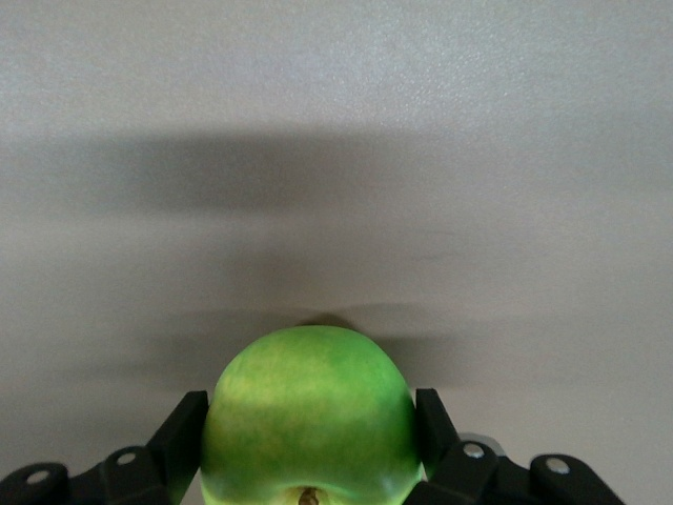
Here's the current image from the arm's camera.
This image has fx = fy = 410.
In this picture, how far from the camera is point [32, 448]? 20.3 cm.
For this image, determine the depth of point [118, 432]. 20.0 cm.
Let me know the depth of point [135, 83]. 14.9 cm.
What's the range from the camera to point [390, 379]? 14.0 cm.
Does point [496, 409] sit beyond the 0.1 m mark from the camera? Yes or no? Yes.
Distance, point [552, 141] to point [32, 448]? 27.9 cm.
